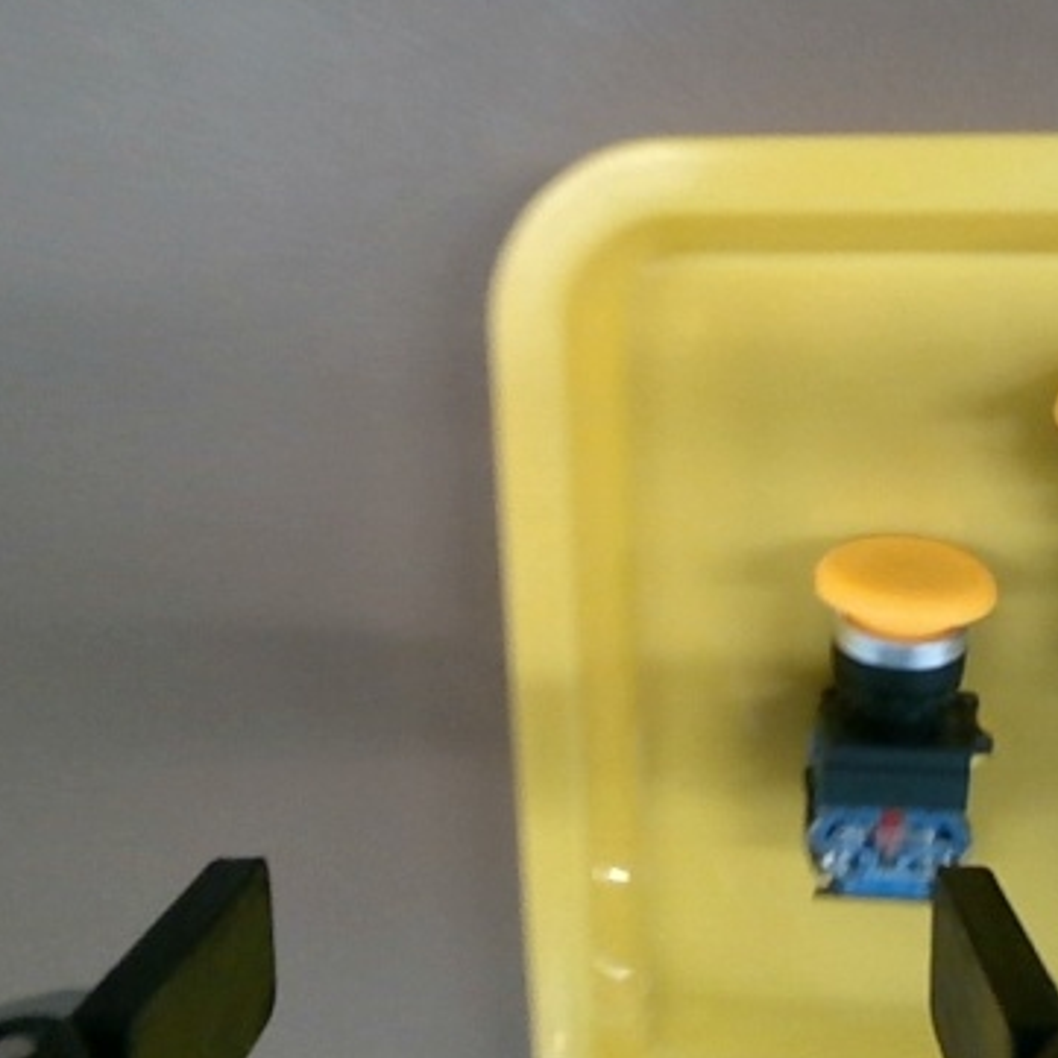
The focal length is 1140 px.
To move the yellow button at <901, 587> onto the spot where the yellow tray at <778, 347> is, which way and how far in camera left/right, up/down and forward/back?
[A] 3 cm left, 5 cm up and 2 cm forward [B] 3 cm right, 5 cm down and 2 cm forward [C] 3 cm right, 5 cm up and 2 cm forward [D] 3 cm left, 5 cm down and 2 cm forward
[A]
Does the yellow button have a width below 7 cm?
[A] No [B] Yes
[B]
